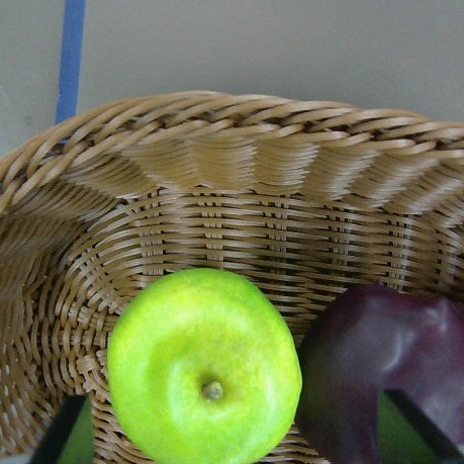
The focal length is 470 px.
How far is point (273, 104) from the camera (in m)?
0.172
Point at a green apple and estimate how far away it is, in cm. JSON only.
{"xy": [205, 369], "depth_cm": 17.3}
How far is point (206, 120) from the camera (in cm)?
17.3
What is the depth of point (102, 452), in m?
0.255
